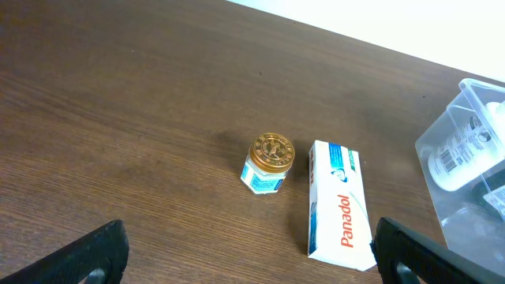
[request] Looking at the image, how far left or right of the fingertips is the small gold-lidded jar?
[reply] The lateral move that lines the hand up with the small gold-lidded jar is 1.5cm to the right.
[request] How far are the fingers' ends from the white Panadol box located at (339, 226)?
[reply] From the fingertips, the distance to the white Panadol box comes to 14.7cm.
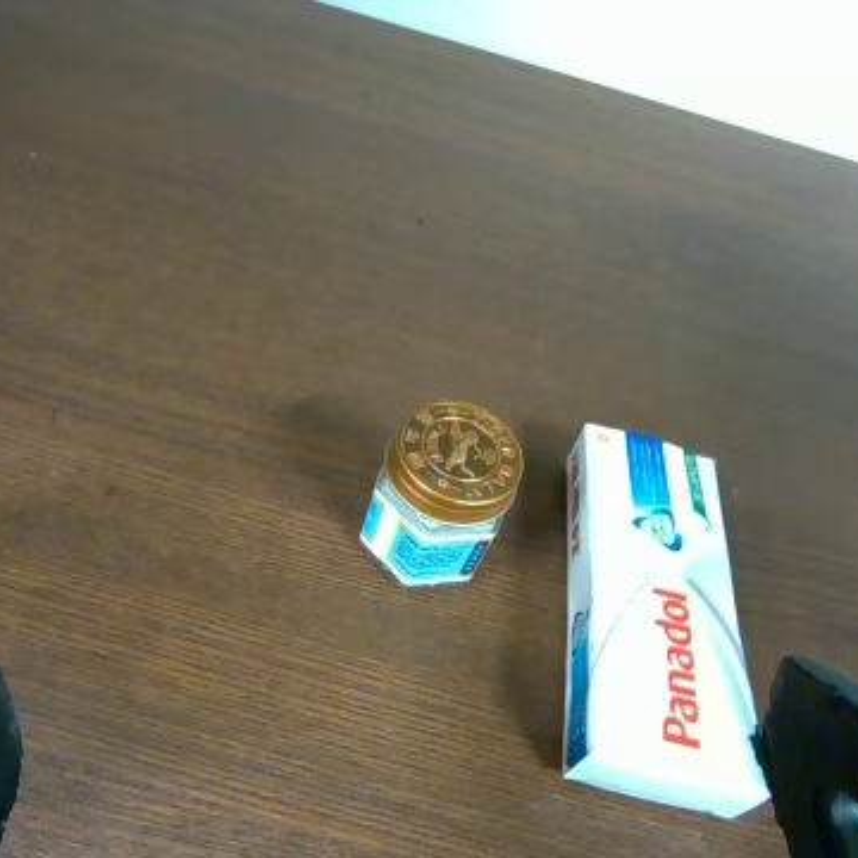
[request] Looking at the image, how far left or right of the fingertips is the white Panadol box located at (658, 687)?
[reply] The lateral move that lines the hand up with the white Panadol box is 7.3cm to the right.
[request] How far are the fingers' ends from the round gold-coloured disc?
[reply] From the fingertips, the distance to the round gold-coloured disc comes to 13.4cm.
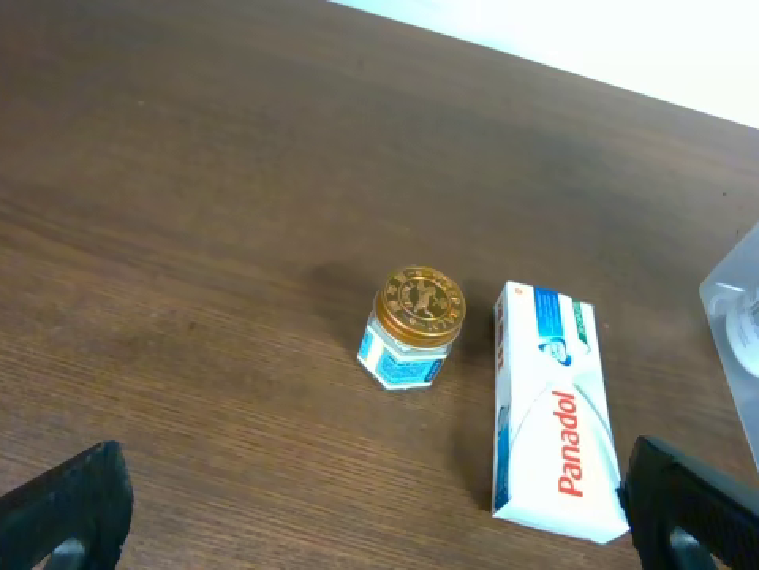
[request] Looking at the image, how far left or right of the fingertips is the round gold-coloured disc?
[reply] The lateral move that lines the hand up with the round gold-coloured disc is 1.7cm to the right.
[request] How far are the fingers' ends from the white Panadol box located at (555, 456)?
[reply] From the fingertips, the distance to the white Panadol box comes to 14.7cm.
